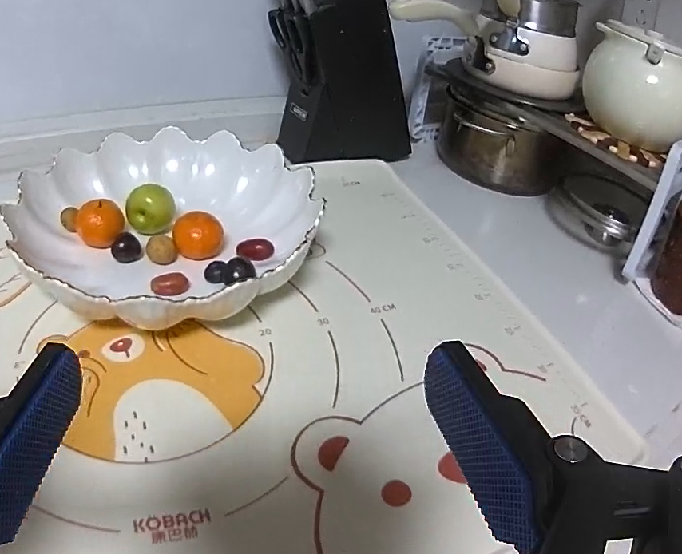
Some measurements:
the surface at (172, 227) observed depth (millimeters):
462
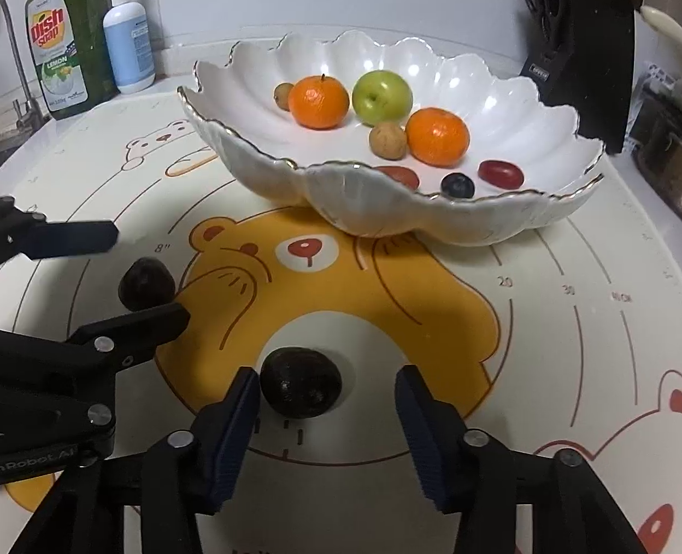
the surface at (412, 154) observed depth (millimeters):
229
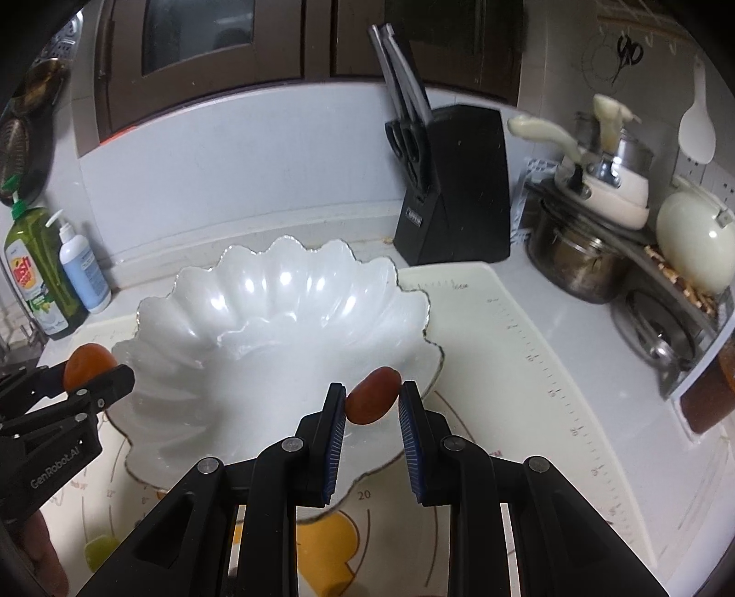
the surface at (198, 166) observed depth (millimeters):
299
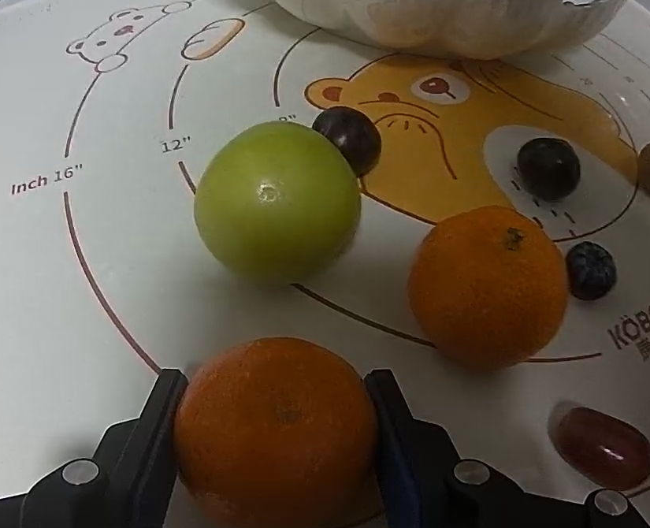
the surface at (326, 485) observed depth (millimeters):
85
